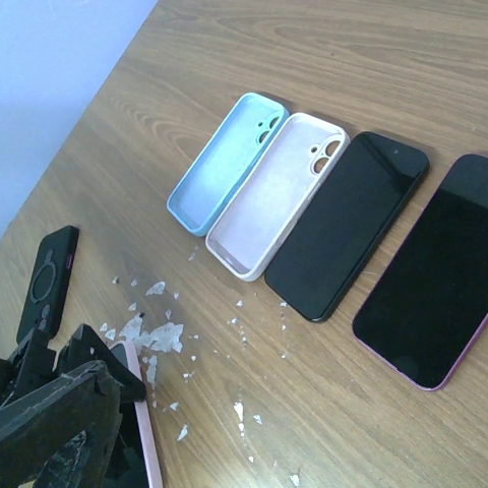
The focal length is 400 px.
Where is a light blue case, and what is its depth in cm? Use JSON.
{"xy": [224, 163], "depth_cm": 40.4}
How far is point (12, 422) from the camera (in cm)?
6.4
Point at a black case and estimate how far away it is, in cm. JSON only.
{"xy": [54, 261], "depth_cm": 50.7}
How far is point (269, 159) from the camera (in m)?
0.37
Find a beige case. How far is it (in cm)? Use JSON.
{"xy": [253, 226], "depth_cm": 35.3}
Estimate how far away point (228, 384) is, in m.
0.31
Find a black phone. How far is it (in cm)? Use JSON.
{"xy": [377, 173], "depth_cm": 29.8}
